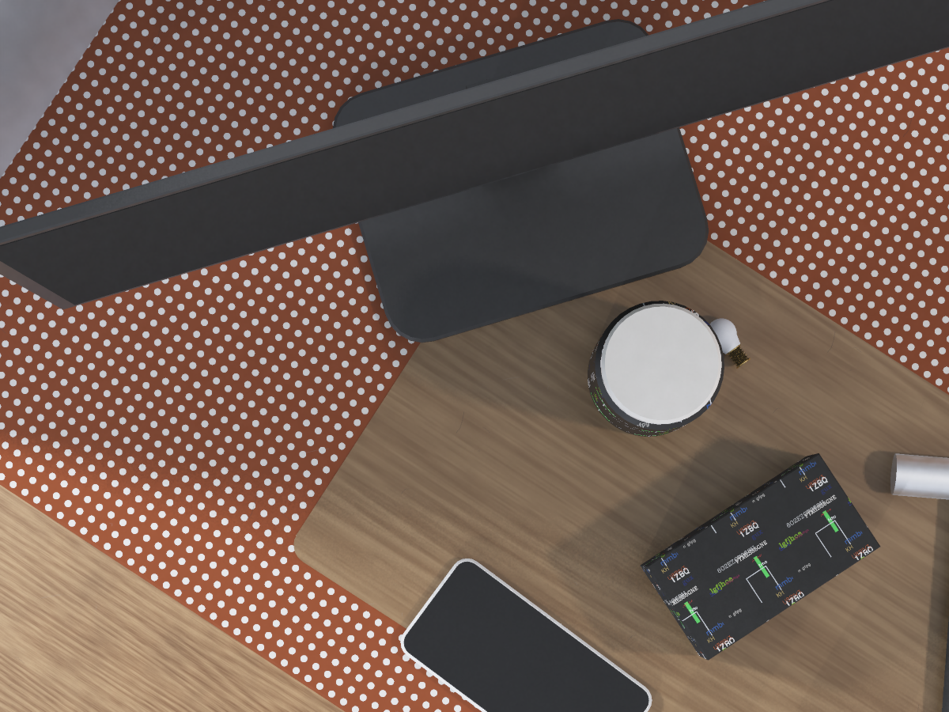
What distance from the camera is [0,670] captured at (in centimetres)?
272.2

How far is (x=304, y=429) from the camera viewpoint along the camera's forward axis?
1985 mm

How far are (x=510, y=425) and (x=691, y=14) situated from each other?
29.7cm

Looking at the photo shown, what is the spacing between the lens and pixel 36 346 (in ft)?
6.523

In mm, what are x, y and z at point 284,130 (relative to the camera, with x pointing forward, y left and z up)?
(1997, 125, 149)

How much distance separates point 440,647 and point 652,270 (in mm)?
282

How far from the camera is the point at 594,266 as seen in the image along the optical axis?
6.499 feet

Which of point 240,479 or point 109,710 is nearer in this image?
point 240,479

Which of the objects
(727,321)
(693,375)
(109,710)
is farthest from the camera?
(109,710)

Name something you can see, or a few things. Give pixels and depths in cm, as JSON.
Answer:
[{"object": "bulb", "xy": [729, 341], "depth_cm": 197.1}, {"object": "jar", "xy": [655, 369], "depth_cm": 183.9}]

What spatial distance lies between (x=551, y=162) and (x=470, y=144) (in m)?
0.209

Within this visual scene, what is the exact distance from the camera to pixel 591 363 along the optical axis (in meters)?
1.930

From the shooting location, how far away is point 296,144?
5.055 ft

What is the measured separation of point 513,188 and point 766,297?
0.595 feet

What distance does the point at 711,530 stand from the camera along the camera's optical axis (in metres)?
1.906

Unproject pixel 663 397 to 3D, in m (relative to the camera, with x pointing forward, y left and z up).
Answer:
(1.838, -0.115, -0.025)

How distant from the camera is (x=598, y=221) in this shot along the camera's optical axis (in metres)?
1.983

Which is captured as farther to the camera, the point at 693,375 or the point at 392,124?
the point at 693,375
